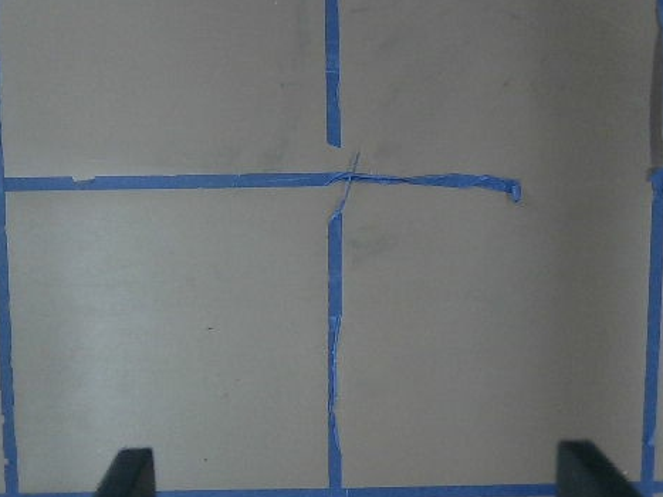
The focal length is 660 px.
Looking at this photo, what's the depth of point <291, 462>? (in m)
Approx. 0.510 meters
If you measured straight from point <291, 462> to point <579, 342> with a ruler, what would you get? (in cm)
Approx. 23.7 centimeters
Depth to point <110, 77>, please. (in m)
Approx. 0.463 meters
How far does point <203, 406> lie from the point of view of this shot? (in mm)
Approx. 501 millimeters
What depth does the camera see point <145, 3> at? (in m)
Approx. 0.456 meters
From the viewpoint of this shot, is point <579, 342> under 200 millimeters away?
No
